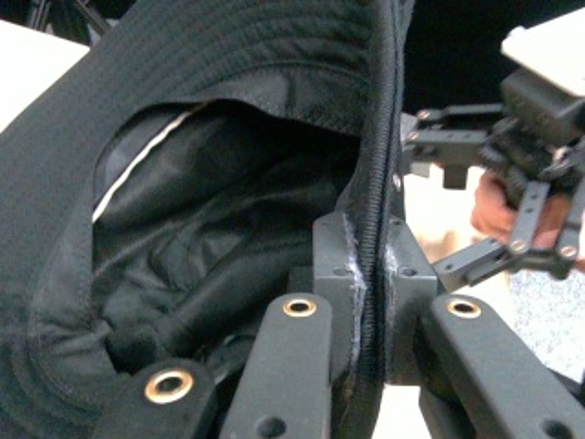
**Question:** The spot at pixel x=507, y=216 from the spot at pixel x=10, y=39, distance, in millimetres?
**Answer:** ~494 mm

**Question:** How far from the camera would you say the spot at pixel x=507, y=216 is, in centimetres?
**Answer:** ~25.2 cm

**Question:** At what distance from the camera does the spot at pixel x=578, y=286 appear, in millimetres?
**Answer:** ~1183 mm

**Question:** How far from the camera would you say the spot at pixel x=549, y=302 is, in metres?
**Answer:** ~1.132 m

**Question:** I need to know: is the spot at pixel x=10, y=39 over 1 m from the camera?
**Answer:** no

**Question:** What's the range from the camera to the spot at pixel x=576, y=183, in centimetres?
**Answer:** ~20.5 cm

